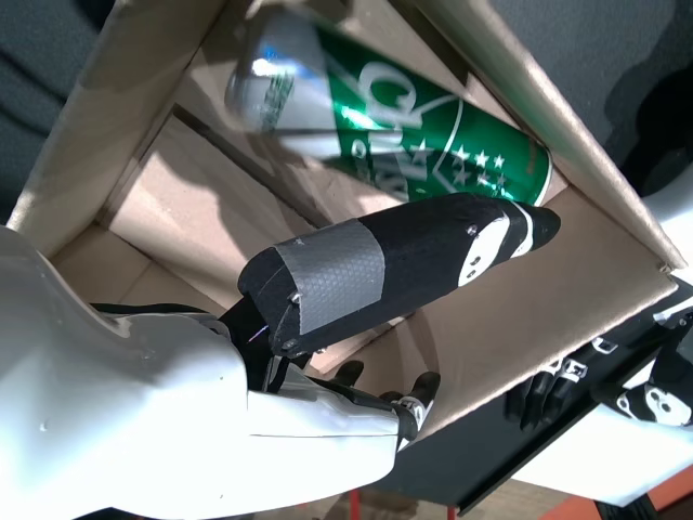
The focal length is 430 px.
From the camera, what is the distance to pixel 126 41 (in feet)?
0.41

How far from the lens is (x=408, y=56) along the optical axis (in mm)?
200

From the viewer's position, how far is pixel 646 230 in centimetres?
14.1

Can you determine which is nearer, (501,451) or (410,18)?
(410,18)

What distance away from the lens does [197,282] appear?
0.28 meters

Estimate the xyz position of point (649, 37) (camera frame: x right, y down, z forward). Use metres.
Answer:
(0.139, -0.105, 0.196)

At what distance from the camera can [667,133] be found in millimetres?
222

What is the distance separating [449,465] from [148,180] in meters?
0.34

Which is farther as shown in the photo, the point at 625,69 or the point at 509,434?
the point at 509,434

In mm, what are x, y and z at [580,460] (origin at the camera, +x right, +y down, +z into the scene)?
(203, 174, 370)

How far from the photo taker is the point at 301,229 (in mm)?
250

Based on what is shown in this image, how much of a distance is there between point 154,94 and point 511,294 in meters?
0.19

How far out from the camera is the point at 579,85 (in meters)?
0.21

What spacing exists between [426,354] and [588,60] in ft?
0.55

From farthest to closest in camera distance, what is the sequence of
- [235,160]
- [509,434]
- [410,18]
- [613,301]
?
[509,434] → [235,160] → [410,18] → [613,301]

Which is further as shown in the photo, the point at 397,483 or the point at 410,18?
the point at 397,483

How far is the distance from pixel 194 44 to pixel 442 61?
0.11 metres

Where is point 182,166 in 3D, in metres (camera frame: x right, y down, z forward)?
(-0.090, -0.052, 0.228)

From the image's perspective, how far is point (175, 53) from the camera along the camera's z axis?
17.4 cm

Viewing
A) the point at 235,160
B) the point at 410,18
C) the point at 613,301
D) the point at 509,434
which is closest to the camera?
the point at 613,301

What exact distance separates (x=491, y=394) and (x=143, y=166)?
210 millimetres

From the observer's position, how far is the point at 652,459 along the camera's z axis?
0.37 metres

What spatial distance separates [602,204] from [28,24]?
0.888ft
